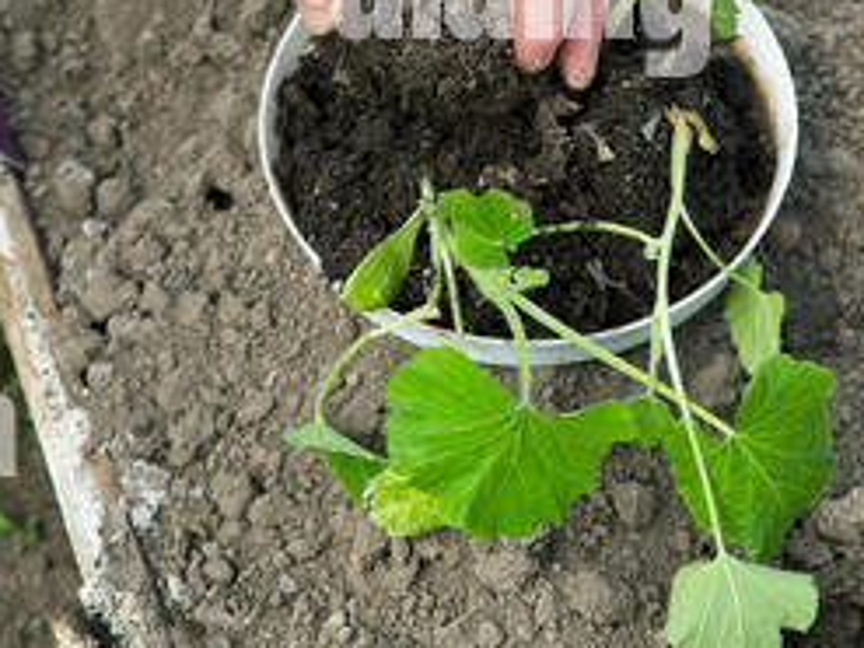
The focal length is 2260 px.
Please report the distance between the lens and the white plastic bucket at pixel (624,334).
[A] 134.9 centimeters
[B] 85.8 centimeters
[B] 85.8 centimeters
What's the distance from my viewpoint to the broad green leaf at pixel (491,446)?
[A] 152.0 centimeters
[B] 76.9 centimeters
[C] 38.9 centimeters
[B] 76.9 centimeters
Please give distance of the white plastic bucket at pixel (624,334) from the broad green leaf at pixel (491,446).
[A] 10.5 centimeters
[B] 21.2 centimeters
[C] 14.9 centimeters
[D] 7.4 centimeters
[A] 10.5 centimeters
